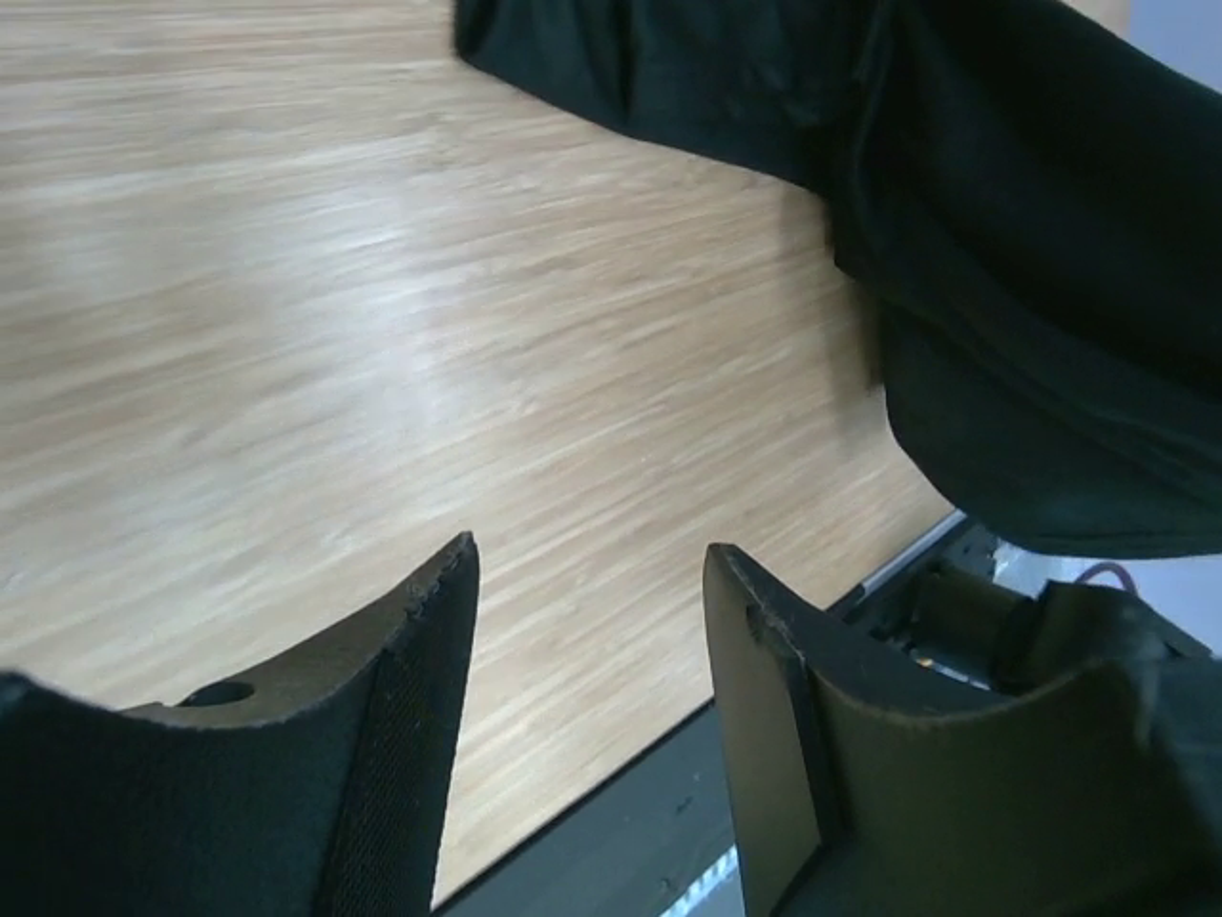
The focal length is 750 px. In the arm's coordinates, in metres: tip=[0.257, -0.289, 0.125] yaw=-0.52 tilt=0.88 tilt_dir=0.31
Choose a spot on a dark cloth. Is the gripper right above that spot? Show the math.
Dark cloth: pixel (1016, 172)
Spot straight below the gripper: (370, 445)
Error right in the image ≈ 0.228 m
Error up in the image ≈ 0.088 m
Image right, in the arm's axes = (cos(yaw), sin(yaw)) = (cos(-0.52), sin(-0.52)) = (0.868, -0.497)
Image up, in the arm's axes = (-sin(yaw), cos(yaw)) = (0.497, 0.868)
Move = error right · image right + error up · image up = 0.228 · (0.868, -0.497) + 0.088 · (0.497, 0.868) = (0.242, -0.037) m
New position = tip + move = (0.257, -0.289) + (0.242, -0.037) = (0.499, -0.326) m
Length of the move = √(0.242² + (-0.037)²) = 0.245 m
Lined up (within 0.02 m)? 0.245 ≥ 0.02, so no
